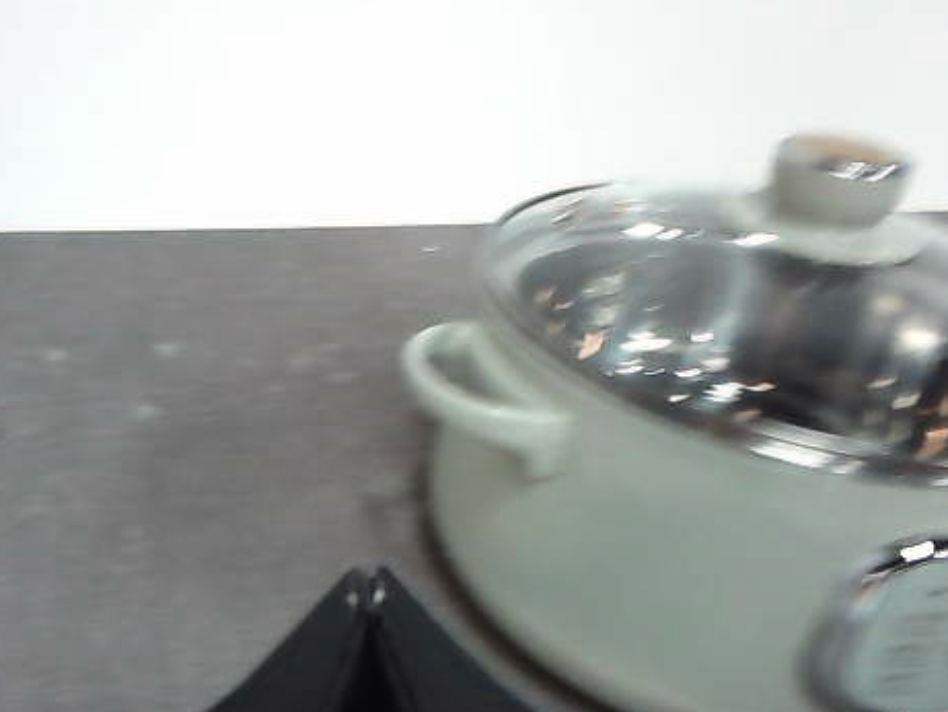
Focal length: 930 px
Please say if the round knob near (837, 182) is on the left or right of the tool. right
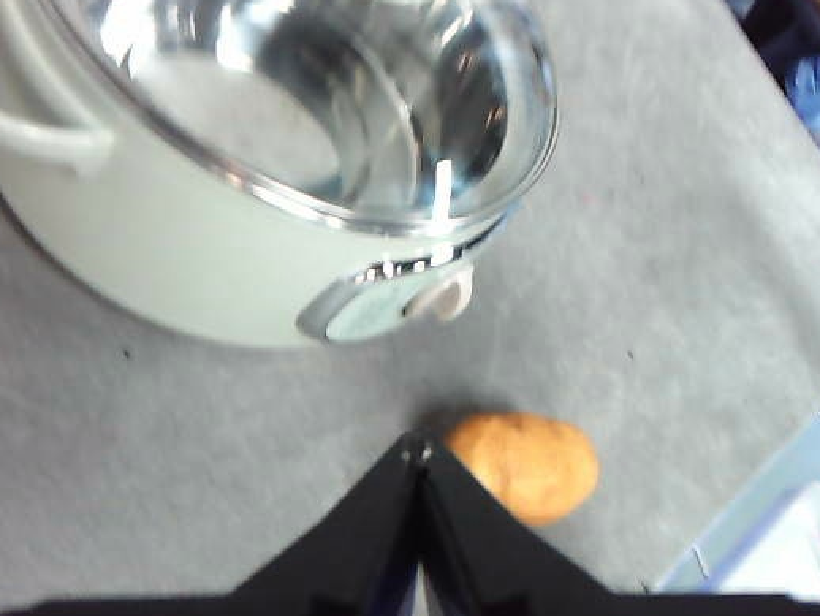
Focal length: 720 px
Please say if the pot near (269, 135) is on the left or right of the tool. left
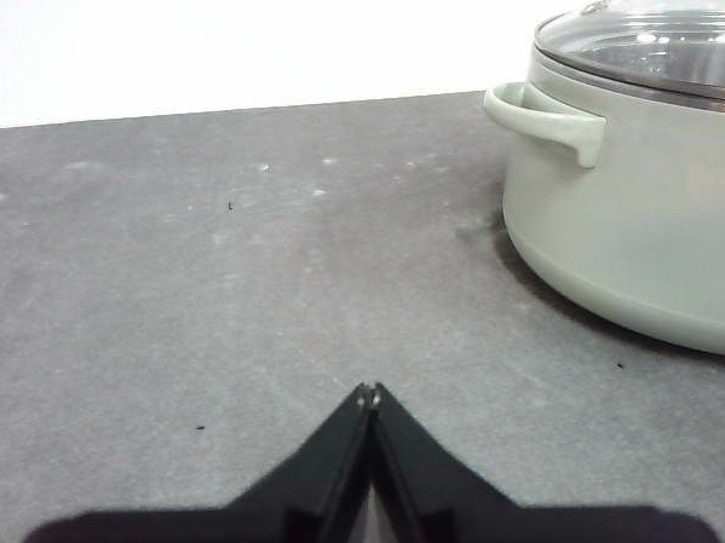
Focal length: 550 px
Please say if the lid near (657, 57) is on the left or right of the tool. right
